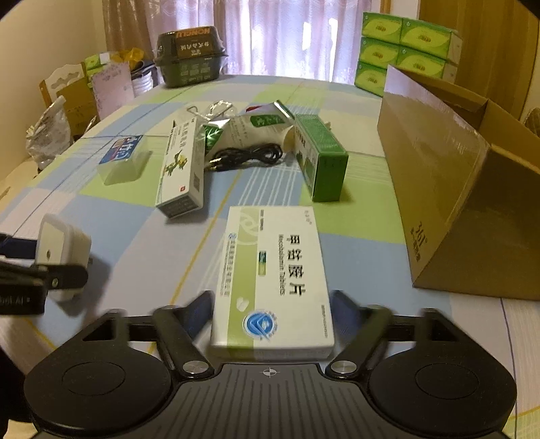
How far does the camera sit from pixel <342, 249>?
around 20.9 cm
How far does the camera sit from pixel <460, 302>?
around 16.5 cm
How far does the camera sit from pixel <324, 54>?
around 119.7 cm
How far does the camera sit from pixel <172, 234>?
around 21.9 cm
